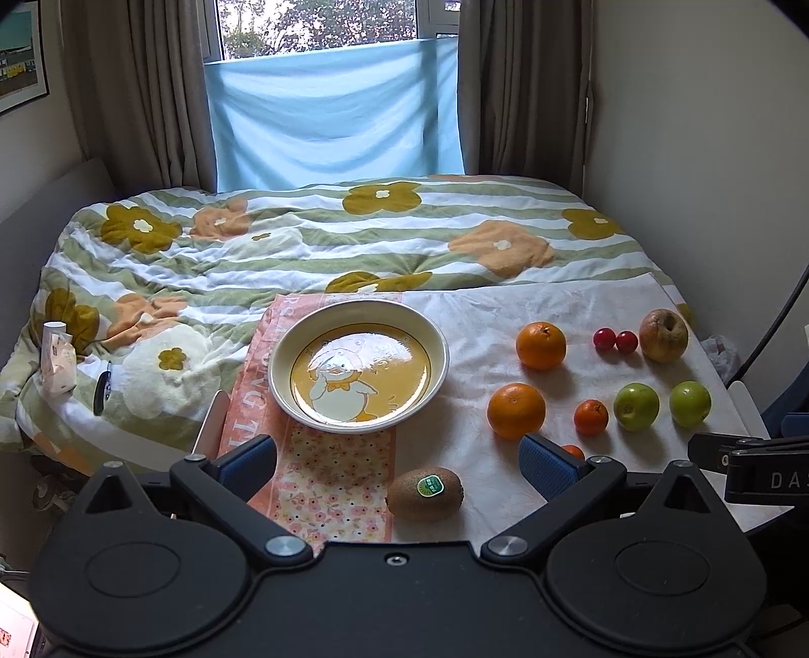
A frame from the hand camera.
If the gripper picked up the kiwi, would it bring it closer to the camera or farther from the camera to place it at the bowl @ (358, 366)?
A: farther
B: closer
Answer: A
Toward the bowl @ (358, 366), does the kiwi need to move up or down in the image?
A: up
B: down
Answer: A
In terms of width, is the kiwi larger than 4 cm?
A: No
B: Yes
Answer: B
